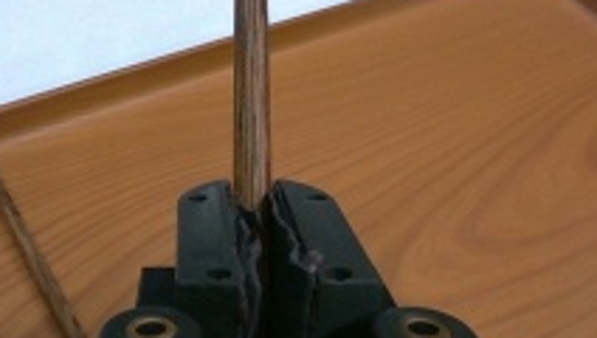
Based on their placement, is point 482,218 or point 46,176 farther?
point 482,218

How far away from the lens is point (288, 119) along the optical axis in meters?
0.26

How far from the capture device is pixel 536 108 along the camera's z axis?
1.022ft

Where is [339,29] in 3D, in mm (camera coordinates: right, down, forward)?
(18, -66, 303)

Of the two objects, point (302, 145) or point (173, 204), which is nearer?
point (173, 204)

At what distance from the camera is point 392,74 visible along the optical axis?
0.968ft

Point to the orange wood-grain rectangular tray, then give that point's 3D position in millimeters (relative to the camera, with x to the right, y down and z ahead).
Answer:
(499, 159), at (84, -4, 280)

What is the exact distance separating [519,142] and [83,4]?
0.668 feet

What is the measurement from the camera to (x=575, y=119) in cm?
31.5

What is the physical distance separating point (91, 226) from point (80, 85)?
5.7 centimetres

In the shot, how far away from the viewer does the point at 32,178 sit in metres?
0.20

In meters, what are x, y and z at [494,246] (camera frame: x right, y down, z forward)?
(0.073, 0.030, 0.246)

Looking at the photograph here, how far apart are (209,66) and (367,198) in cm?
8.5

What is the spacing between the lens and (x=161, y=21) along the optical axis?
0.28 meters

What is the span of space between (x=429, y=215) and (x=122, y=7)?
161 mm

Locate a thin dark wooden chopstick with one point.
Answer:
[249, 46]

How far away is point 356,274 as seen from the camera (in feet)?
0.27

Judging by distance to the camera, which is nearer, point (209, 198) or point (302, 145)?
point (209, 198)

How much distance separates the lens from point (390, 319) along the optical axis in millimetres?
76
